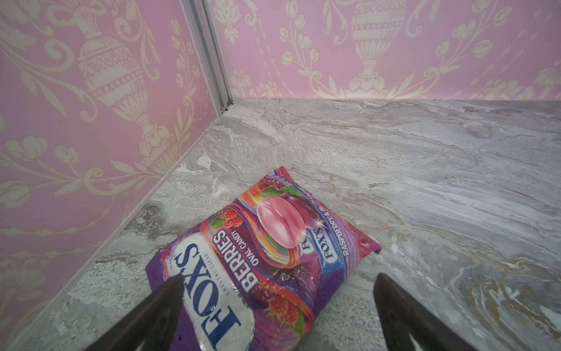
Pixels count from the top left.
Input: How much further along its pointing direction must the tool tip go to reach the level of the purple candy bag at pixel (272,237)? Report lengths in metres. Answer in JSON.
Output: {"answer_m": 0.054}
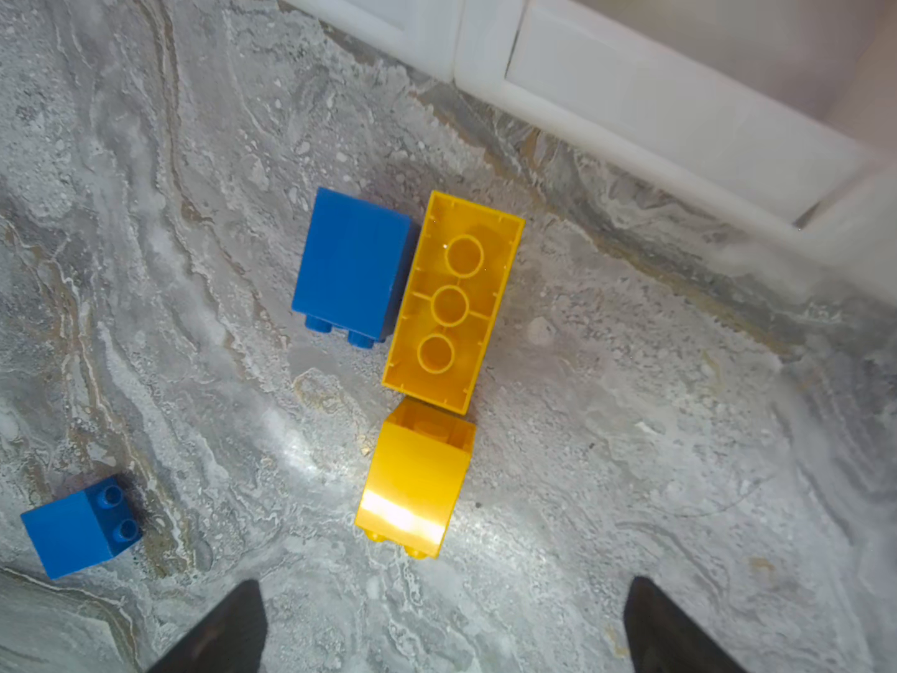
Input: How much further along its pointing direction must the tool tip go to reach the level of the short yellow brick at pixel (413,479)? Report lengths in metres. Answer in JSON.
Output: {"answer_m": 0.050}
